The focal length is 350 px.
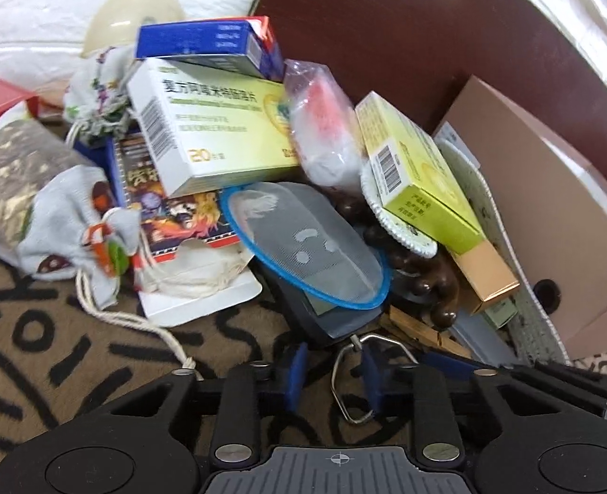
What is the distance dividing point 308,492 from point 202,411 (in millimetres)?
53

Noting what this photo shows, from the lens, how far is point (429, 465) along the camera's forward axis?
0.05 metres

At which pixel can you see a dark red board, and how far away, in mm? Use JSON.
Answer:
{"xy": [418, 20], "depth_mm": 271}

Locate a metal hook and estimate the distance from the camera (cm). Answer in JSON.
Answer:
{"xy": [351, 380], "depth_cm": 16.4}

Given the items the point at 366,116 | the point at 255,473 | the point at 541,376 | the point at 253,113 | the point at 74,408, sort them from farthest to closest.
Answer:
1. the point at 366,116
2. the point at 253,113
3. the point at 541,376
4. the point at 74,408
5. the point at 255,473

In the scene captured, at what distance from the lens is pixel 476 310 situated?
198 millimetres

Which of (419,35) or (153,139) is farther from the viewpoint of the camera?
(419,35)

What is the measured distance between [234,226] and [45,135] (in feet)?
0.38

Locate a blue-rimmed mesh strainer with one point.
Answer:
(309, 247)

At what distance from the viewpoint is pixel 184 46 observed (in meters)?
0.14

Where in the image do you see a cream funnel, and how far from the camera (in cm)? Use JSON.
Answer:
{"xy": [134, 11], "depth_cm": 18.9}

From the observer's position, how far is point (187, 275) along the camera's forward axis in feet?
0.51

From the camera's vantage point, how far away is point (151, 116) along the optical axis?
141 mm

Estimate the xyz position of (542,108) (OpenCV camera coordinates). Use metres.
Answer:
(0.299, -0.183, 0.351)

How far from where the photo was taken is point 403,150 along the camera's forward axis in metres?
0.18

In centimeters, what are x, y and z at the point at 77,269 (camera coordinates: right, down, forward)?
(-9.8, 0.8, 13.0)

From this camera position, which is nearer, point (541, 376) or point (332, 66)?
point (541, 376)

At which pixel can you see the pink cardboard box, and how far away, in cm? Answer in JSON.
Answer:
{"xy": [578, 238], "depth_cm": 18.7}

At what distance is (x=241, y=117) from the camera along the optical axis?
0.17 m

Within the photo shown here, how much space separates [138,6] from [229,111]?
0.439ft

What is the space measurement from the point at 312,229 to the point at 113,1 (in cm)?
22.9

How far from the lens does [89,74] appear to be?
168 mm
